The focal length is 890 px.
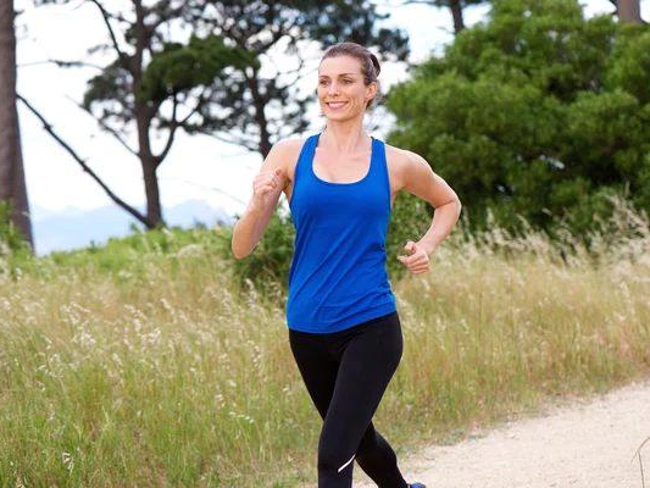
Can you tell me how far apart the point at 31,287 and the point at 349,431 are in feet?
21.9

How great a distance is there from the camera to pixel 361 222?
328 centimetres

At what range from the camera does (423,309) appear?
327 inches

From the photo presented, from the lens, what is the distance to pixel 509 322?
824 centimetres

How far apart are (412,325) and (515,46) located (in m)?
9.40

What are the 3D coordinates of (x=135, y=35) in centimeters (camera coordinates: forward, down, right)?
(2149, -501, -455)

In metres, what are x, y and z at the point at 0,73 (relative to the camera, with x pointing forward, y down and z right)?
(15.75, -3.00, -5.72)

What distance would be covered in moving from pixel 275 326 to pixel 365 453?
346 centimetres

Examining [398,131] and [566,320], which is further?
[398,131]

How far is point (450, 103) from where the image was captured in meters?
14.1

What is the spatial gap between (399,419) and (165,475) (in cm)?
185

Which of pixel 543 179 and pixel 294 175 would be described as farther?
pixel 543 179

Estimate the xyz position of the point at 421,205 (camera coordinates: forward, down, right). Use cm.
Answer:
(1047, -45, 113)

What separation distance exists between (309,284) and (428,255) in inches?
20.8

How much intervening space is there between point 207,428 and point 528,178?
31.8 ft

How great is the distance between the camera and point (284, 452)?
5600 mm

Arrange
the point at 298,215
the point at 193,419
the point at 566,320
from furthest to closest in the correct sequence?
1. the point at 566,320
2. the point at 193,419
3. the point at 298,215

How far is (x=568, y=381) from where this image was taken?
23.8 feet

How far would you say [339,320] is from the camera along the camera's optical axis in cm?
327

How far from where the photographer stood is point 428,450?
19.3 ft

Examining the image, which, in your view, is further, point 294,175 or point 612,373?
point 612,373

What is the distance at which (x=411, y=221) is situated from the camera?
381 inches

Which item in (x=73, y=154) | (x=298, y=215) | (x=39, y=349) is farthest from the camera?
(x=73, y=154)
